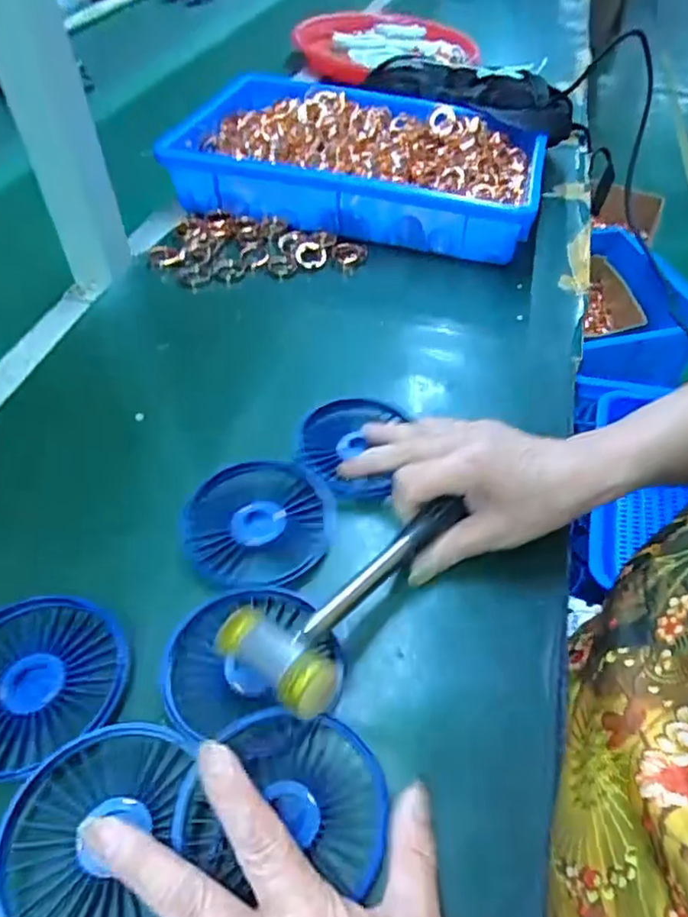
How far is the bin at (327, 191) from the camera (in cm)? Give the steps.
Opposite edges: (162, 138), (540, 206)
True size: about 40.1 cm
Apparent size = sqrt((540 - 162)^2 + (206 - 138)^2) = 384 px
Focal length: about 610 px
Depth = focal length * true size / apparent size = 610 * 40.1 / 384 = 63.7 cm
